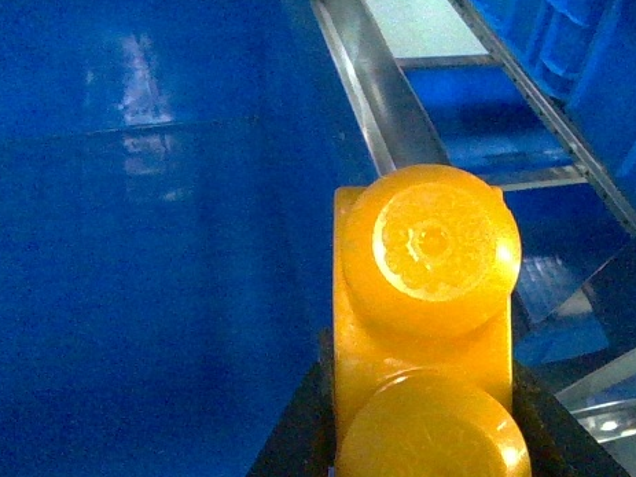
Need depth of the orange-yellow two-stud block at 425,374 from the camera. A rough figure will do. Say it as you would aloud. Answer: three inches
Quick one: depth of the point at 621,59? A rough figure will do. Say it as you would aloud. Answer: eighteen inches
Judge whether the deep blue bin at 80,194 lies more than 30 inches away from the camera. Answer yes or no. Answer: no
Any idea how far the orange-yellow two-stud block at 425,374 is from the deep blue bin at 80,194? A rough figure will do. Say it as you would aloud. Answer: sixteen inches
